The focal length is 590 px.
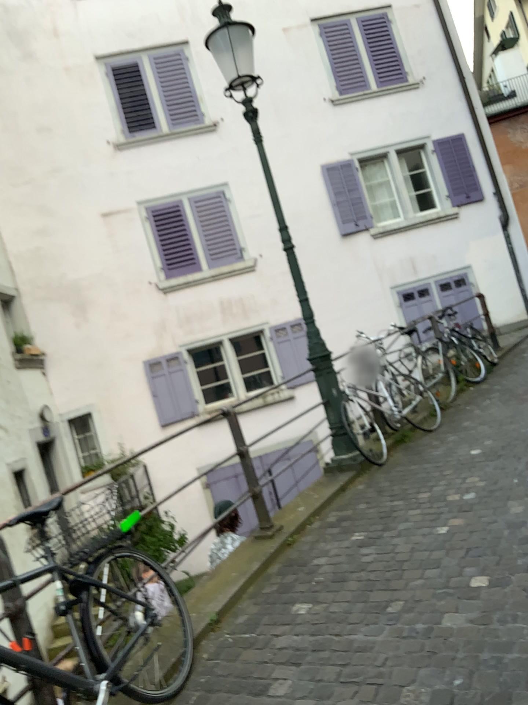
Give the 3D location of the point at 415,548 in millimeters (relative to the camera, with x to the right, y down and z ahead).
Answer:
(846, 1110, 3320)

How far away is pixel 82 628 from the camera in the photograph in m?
2.36

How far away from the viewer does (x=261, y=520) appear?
4.24 meters

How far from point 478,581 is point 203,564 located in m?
1.84

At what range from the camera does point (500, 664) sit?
221 cm

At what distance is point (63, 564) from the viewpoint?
97.6 inches

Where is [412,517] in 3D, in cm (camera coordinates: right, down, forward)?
(94, 107, 377)

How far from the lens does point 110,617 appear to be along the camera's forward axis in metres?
2.57

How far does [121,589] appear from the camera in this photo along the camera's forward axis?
269 centimetres

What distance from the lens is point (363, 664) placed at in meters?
2.44

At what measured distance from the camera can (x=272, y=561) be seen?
3.72 metres

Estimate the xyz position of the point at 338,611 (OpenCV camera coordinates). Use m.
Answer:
(0.36, 1.28, 2.89)

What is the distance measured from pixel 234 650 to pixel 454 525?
1.46 metres

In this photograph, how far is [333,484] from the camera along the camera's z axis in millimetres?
4945
